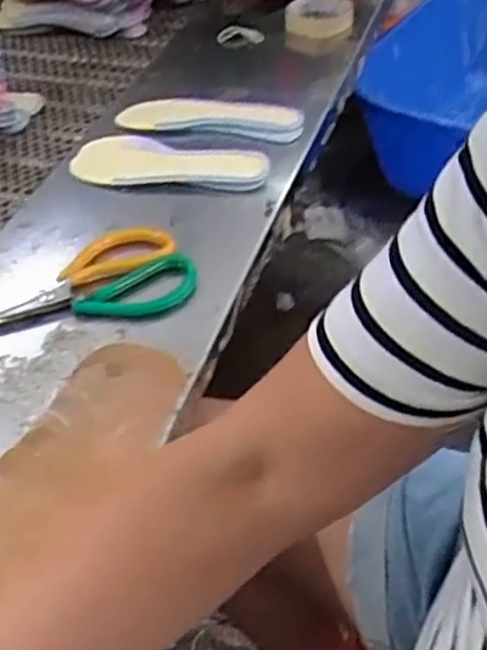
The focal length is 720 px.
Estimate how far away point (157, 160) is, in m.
0.69
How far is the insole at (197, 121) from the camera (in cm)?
75.2
